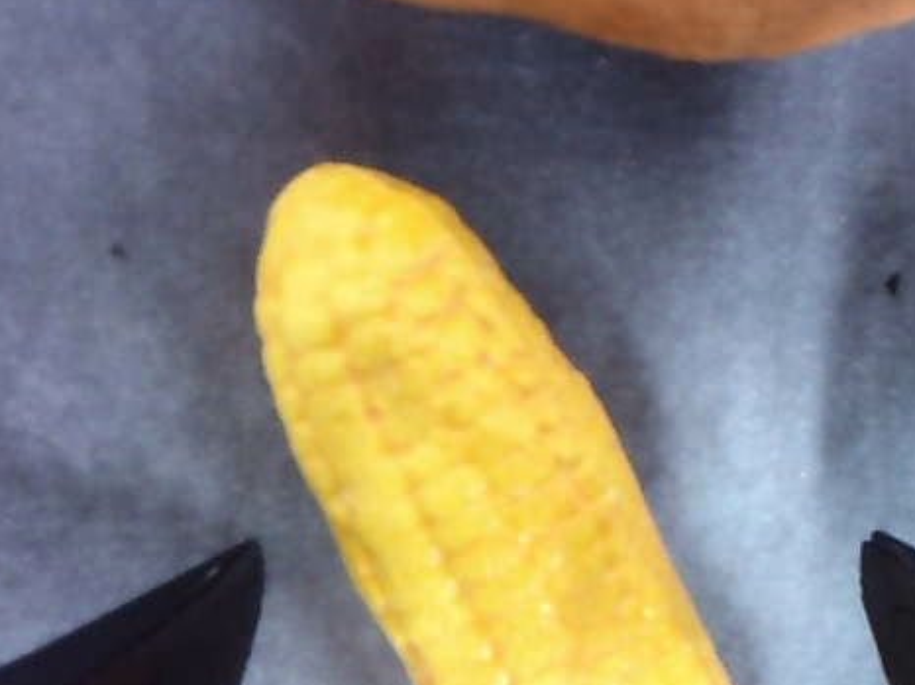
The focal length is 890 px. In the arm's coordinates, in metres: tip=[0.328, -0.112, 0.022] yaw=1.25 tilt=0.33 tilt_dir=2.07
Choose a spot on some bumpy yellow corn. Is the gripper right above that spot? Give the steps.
Bumpy yellow corn: at (460, 454)
Spot straight below the gripper: (563, 566)
Offset right in the image ≈ -0.017 m
Offset up in the image ≈ 0.024 m
Image right, in the arm's axes = (cos(yaw), sin(yaw)) = (cos(1.25), sin(1.25)) = (0.315, 0.949)
Image up, in the arm's axes = (-sin(yaw), cos(yaw)) = (-0.949, 0.315)
Move = offset right · image right + offset up · image up = -0.017 · (0.315, 0.949) + 0.024 · (-0.949, 0.315) = (-0.028, -0.009) m
Target = tip + move = (0.328, -0.112) + (-0.028, -0.009) = (0.300, -0.121) m
Distance to move = √((-0.028)² + (-0.009)²) = 0.029 m
Lined up (within 0.02 m)? 0.029 ≥ 0.02, so no
